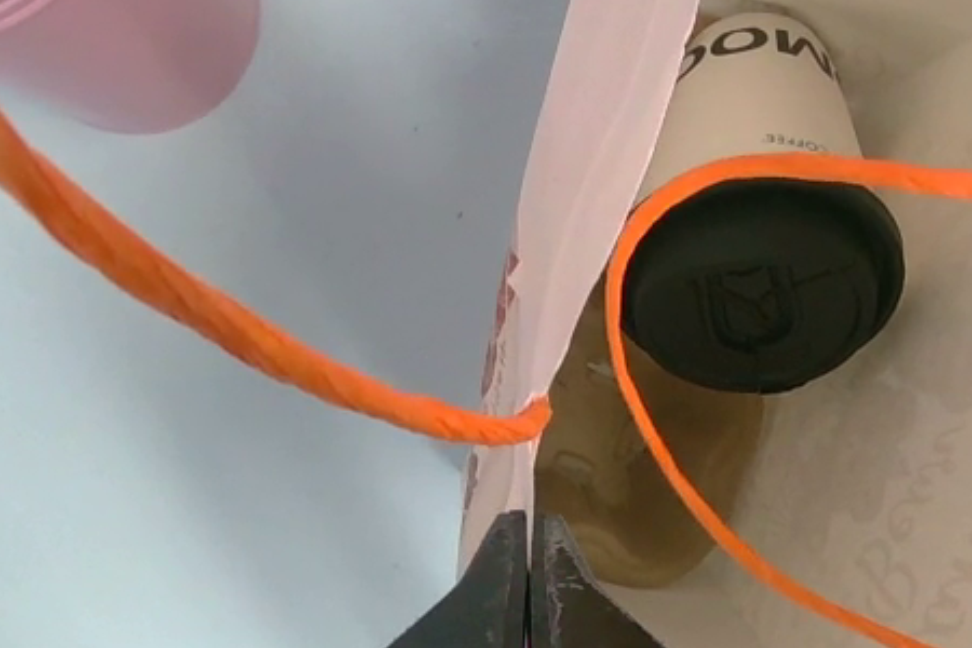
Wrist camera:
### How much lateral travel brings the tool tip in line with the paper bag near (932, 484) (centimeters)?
11 centimeters right

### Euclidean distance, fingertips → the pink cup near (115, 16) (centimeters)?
21 centimeters

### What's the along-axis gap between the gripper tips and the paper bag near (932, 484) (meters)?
0.05 meters

